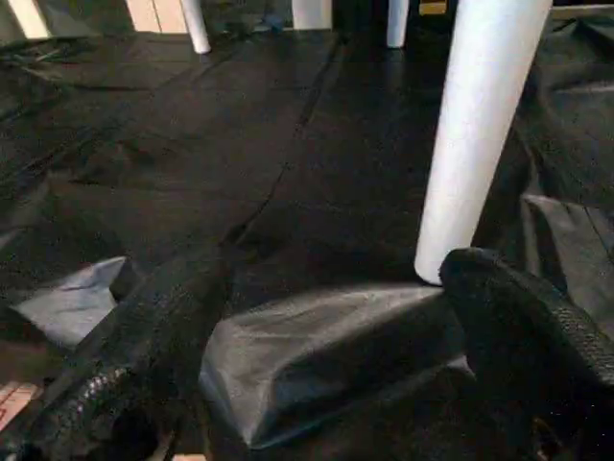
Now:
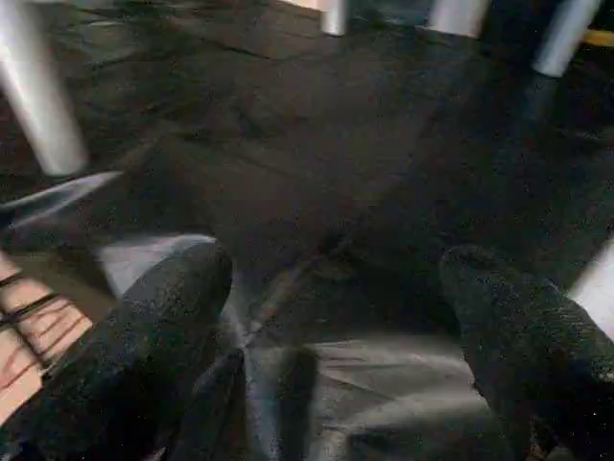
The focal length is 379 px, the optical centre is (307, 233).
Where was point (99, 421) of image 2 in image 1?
on the gripper
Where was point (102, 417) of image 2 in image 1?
on the gripper
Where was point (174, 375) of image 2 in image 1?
on the gripper
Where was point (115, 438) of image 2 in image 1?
on the gripper
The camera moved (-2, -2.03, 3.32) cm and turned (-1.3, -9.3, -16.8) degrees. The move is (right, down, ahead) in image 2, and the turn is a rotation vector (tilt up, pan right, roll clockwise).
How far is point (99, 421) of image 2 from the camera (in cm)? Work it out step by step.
Match in image 1: it moves with the camera, so can't triangulate
Depth by eye ≈ 5.8 cm
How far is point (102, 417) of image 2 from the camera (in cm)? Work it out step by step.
Match in image 1: it moves with the camera, so can't triangulate
Depth by eye ≈ 5.9 cm
